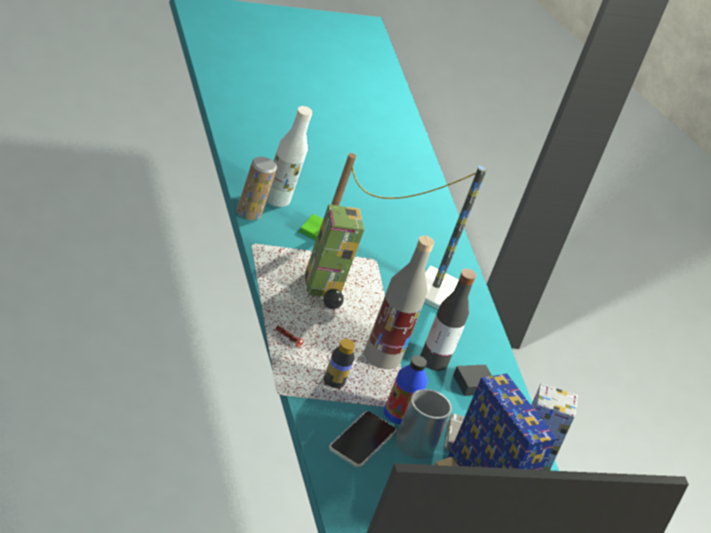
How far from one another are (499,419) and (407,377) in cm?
24.2

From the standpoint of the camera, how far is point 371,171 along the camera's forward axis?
5.166 metres

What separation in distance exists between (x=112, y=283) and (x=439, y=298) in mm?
1441

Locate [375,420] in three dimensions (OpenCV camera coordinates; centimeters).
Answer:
(3.8, 29.5, 451.3)

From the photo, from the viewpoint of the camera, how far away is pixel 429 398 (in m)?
4.481

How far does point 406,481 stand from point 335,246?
2.847ft

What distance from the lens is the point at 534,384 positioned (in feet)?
20.424

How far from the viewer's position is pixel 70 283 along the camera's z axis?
6.011 metres

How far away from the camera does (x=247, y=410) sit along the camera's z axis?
582.6 cm

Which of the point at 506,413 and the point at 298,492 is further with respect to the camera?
the point at 298,492

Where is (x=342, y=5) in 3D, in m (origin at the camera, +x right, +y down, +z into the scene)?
(-0.041, -0.820, 7.425)

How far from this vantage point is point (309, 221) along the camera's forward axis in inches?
194.24

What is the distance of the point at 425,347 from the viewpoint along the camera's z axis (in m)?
4.685

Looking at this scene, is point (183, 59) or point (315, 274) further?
point (183, 59)

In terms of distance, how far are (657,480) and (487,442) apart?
1.283 ft

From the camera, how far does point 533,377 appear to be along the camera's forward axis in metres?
6.244

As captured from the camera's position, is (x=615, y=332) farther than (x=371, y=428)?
Yes
